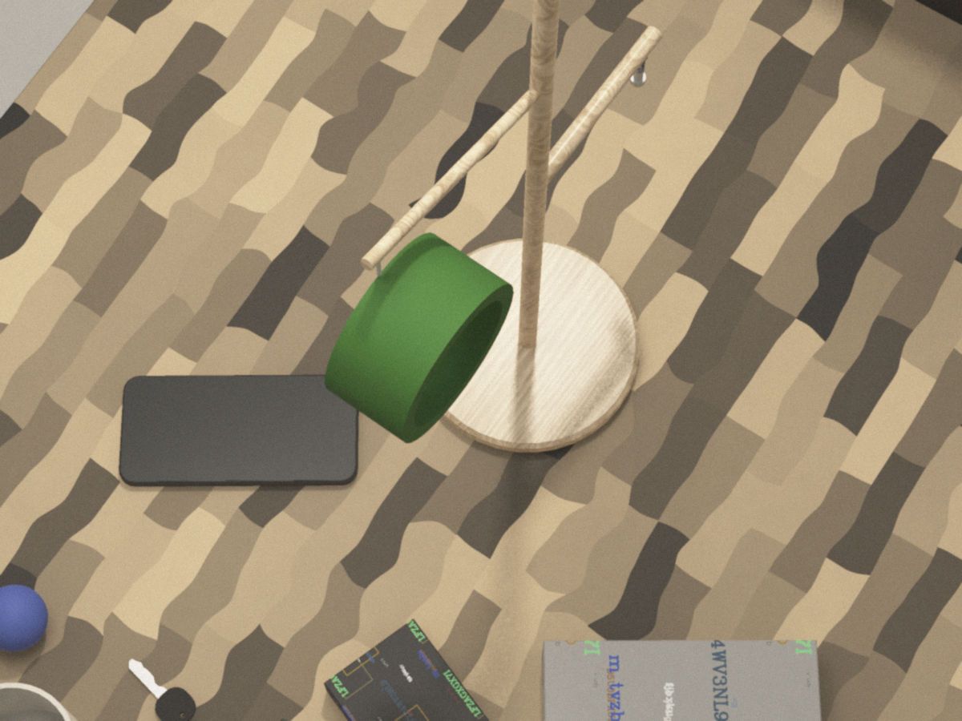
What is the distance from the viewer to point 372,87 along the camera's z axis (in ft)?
4.88

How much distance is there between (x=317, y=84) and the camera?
148.8cm

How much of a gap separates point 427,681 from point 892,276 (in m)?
0.43

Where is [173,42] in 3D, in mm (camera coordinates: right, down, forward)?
(-223, -230, 1500)

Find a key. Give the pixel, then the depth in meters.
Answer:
(167, 698), 1.332 meters

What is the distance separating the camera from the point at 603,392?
1392mm

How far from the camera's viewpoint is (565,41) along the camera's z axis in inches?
59.04

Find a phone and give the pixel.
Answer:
(236,432)

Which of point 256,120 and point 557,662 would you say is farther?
point 256,120

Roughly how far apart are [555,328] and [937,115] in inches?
12.69

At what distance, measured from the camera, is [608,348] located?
1.40 meters

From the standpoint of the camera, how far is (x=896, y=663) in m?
1.34

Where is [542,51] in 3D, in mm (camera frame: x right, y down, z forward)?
(30, -151, 1012)

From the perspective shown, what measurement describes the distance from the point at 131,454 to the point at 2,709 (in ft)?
0.62

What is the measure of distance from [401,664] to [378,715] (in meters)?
0.04

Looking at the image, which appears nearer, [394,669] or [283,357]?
[394,669]

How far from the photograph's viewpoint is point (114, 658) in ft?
4.41

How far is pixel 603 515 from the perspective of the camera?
137.7 centimetres
